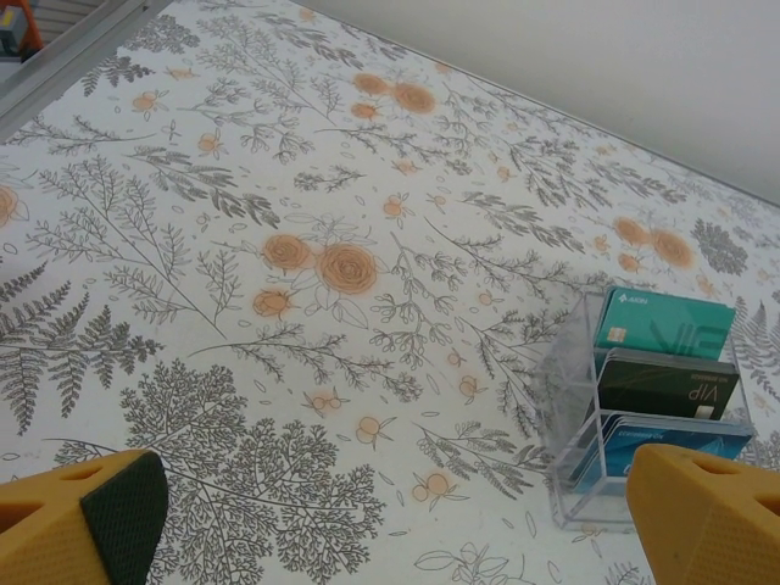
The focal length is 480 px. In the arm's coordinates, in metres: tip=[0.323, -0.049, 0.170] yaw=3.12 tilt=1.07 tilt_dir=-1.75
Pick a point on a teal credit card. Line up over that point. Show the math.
Teal credit card: at (640, 319)
Spot straight below the gripper: (300, 557)
Offset right in the image ≈ 0.176 m
Offset up in the image ≈ 0.118 m
Image right, in the arm's axes = (cos(yaw), sin(yaw)) = (cos(3.12), sin(3.12)) = (-1.000, 0.022)
Image up, in the arm's axes = (-sin(yaw), cos(yaw)) = (-0.022, -1.000)
Move = offset right · image right + offset up · image up = 0.176 · (-1.000, 0.022) + 0.118 · (-0.022, -1.000) = (-0.179, -0.114) m
New position = tip + move = (0.323, -0.049) + (-0.179, -0.114) = (0.144, -0.163) m
Distance to move = √((-0.179)² + (-0.114)²) = 0.212 m
Lined up before the move (within 0.02 m)? 0.212 ≥ 0.02, so no
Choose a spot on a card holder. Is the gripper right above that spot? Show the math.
Card holder: at (564, 383)
Spot straight below the gripper: (300, 557)
Offset right in the image ≈ 0.141 m
Offset up in the image ≈ 0.089 m
Image right, in the arm's axes = (cos(yaw), sin(yaw)) = (cos(3.12), sin(3.12)) = (-1.000, 0.022)
Image up, in the arm's axes = (-sin(yaw), cos(yaw)) = (-0.022, -1.000)
Move = offset right · image right + offset up · image up = 0.141 · (-1.000, 0.022) + 0.089 · (-0.022, -1.000) = (-0.143, -0.086) m
New position = tip + move = (0.323, -0.049) + (-0.143, -0.086) = (0.180, -0.135) m
Distance to move = √((-0.143)² + (-0.086)²) = 0.167 m
Lined up (within 0.02 m)? 0.167 ≥ 0.02, so no
